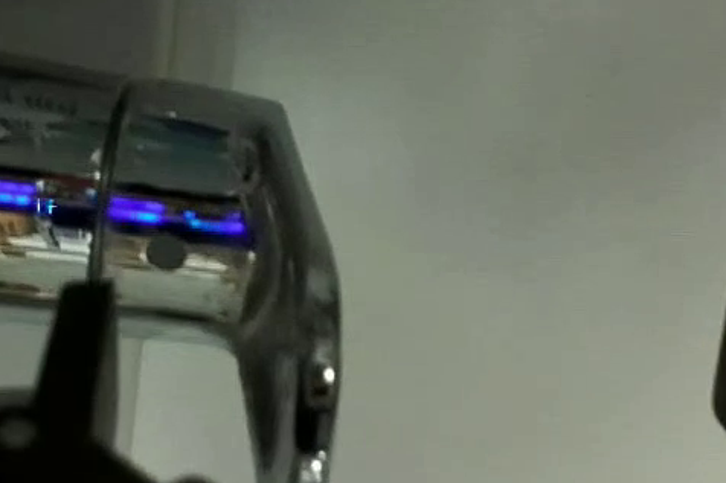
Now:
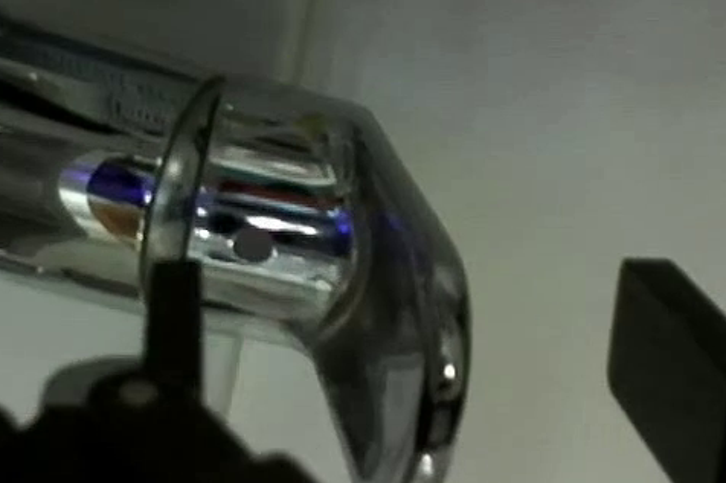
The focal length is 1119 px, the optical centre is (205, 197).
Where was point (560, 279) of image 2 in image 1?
[444, 240]
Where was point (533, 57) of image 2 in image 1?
[401, 33]
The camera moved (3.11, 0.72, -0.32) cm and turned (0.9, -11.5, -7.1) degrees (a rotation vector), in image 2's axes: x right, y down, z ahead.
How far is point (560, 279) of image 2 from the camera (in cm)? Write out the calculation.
Match in image 1: (444, 240)
Lens distortion: small
Corrected for the turn = (444, 240) rotated by (-0.9, 11.5, 7.1) degrees = (684, 307)
Disparity in x = 684 - 560 = 124 px
Pixels from centre = 684 - 205 = 479 px
Depth = (focal length * move right - pixels from centre * move ahead) / disparity = (1119 * 3.11 - 479 * (-0.32)) / 124 = (3480.09 - (-153.28)) / 124 = 3633.37 / 124 = 29.3 cm
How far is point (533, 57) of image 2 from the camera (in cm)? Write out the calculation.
Match in image 1: (401, 33)
Lens distortion: small
Corrected for the turn = (401, 33) rotated by (-0.9, 11.5, 7.1) degrees = (662, 83)
Disparity in x = 662 - 533 = 129 px
Pixels from centre = 662 - 205 = 457 px
Depth = (focal length * move right - pixels from centre * move ahead) / disparity = (1119 * 3.11 - 457 * (-0.32)) / 129 = (3480.09 - (-146.24)) / 129 = 3626.33 / 129 = 28.1 cm
